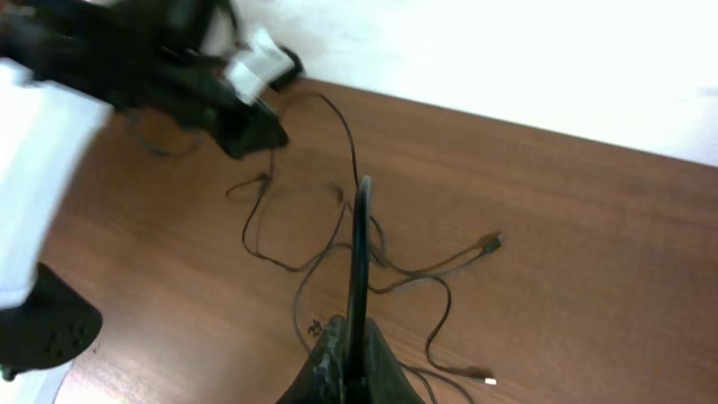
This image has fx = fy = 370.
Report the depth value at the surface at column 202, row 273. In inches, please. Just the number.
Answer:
23.8
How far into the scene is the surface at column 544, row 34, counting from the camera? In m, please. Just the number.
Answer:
0.457
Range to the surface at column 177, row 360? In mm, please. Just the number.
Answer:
549
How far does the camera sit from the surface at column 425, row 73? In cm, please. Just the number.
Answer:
60.5
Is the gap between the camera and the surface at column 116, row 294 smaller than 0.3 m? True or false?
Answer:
false
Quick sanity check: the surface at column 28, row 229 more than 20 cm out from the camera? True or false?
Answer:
true
